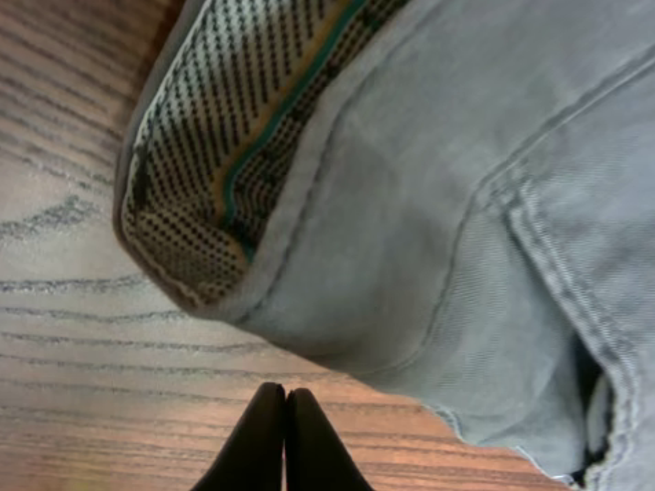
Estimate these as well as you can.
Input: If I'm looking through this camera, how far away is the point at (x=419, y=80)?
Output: 0.087 metres
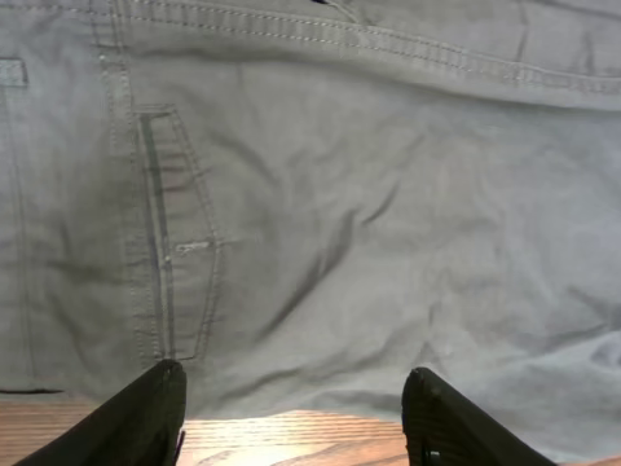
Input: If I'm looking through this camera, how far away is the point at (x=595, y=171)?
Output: 0.287 metres
